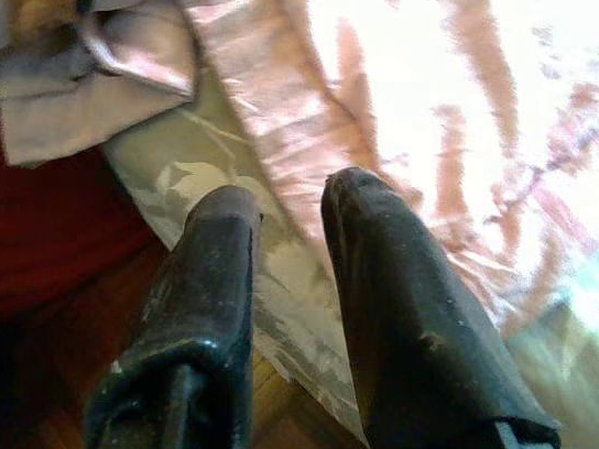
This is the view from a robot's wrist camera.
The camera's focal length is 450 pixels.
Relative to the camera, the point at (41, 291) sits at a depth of 0.738 metres.
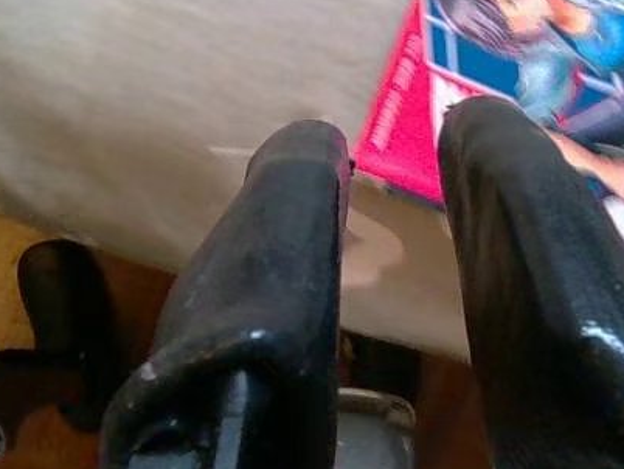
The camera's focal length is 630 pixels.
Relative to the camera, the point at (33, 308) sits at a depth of 0.705 metres.
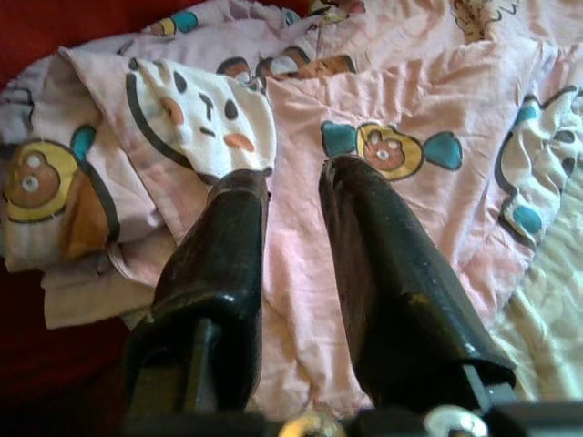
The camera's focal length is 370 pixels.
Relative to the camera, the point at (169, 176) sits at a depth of 0.339 metres.
